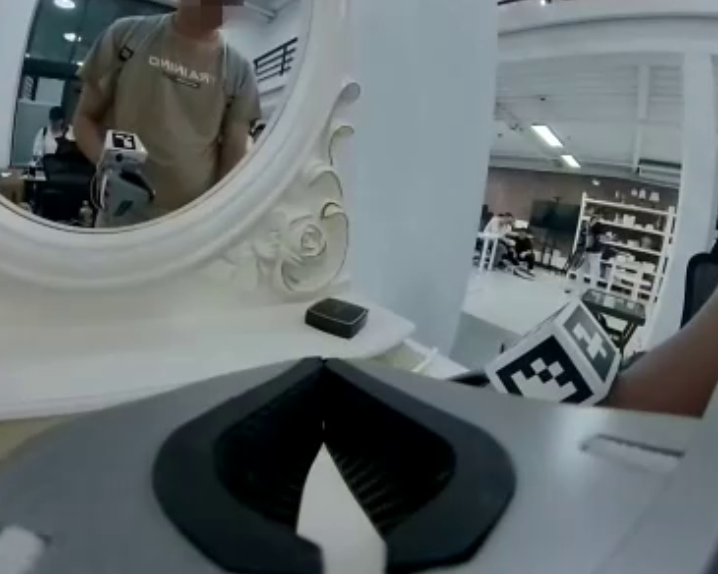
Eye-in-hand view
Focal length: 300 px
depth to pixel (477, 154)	29.3 inches
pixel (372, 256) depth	21.6 inches
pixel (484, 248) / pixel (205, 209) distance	208.1 inches
